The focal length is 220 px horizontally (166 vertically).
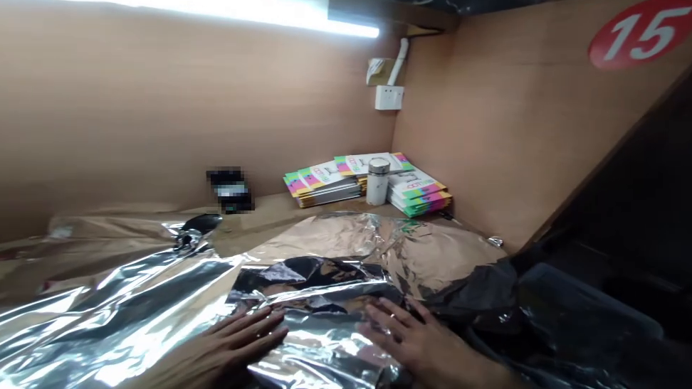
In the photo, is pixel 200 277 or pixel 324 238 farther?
pixel 324 238

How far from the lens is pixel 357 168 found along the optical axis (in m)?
0.695

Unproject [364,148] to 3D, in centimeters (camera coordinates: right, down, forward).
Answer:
(6.9, -21.9, 80.1)

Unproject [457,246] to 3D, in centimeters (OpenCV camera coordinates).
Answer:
(28.6, 17.6, 53.8)

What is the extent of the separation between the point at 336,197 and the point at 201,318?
1.515 feet

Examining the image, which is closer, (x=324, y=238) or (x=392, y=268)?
(x=392, y=268)

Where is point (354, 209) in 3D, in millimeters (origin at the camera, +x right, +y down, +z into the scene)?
(30, 62, 708)

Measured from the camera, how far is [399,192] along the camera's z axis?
2.109 feet

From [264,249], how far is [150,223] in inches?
11.34

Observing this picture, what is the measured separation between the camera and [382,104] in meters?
0.692

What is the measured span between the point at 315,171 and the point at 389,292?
20.02 inches

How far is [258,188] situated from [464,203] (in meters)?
0.631

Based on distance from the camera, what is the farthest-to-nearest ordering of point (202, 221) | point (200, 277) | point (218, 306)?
point (202, 221) → point (200, 277) → point (218, 306)

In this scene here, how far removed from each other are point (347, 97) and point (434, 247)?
0.623 metres

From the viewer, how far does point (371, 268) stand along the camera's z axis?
459 millimetres

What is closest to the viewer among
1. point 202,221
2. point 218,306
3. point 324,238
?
point 218,306

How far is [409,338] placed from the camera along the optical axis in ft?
1.053

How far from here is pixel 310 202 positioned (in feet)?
2.315

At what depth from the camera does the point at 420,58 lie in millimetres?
570

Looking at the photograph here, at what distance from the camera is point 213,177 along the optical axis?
658 millimetres

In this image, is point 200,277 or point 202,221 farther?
point 202,221

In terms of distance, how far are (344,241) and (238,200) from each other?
349 millimetres

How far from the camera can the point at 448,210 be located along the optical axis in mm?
655
